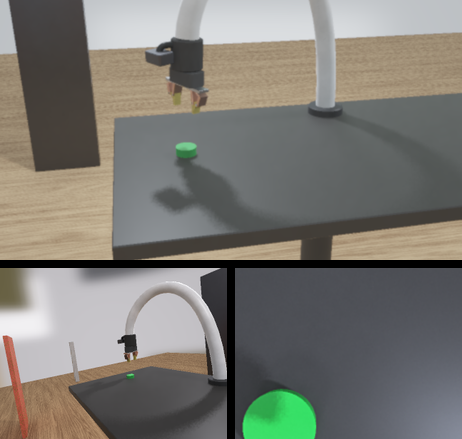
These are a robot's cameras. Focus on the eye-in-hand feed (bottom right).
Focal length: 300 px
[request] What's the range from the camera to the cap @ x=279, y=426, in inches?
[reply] 6.9 in
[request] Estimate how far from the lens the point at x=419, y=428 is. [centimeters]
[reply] 20.1 cm
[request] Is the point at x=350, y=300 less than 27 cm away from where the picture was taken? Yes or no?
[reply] Yes
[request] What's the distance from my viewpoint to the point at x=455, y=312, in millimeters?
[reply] 205 mm
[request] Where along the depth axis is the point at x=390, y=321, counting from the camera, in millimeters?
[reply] 201 mm
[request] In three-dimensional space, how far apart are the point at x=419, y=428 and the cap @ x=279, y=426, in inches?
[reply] 3.6 in
